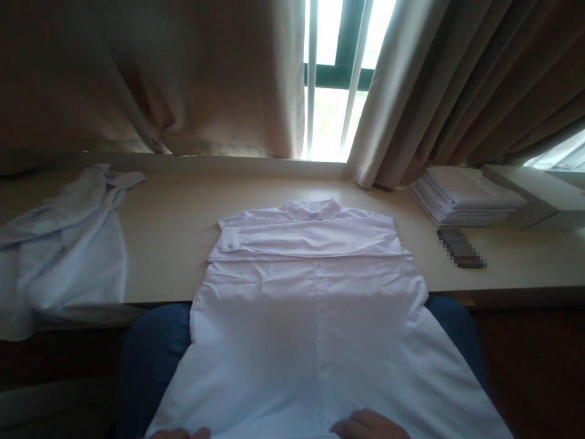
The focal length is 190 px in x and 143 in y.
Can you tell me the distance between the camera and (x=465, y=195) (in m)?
0.477

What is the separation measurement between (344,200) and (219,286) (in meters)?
0.659

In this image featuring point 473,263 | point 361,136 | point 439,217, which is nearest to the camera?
point 473,263

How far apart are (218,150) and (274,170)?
0.229m

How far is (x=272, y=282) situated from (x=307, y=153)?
671 millimetres

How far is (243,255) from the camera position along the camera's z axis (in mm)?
492

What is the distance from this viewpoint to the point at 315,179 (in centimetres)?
84.5

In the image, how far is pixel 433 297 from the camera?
375 mm

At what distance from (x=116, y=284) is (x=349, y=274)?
0.495 metres

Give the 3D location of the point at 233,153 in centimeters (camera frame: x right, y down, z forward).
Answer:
(-22.6, -34.3, 81.0)

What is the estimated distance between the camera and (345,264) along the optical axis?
453 millimetres

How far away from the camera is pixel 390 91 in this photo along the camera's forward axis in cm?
46.8

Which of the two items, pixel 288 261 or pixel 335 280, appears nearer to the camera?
pixel 335 280

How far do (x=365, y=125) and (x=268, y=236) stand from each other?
54.0 cm

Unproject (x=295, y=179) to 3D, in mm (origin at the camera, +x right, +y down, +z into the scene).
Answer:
(15, -241, 881)

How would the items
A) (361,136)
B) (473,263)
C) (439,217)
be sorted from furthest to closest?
(361,136), (439,217), (473,263)

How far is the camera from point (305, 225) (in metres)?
0.565

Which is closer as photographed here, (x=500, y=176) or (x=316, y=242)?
(x=316, y=242)

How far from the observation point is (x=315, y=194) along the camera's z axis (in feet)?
2.974

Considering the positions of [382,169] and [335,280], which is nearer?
[335,280]

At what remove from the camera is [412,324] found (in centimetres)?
34.3

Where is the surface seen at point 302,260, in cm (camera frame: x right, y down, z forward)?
(2.4, 13.2, 46.8)

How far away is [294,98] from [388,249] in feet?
2.146
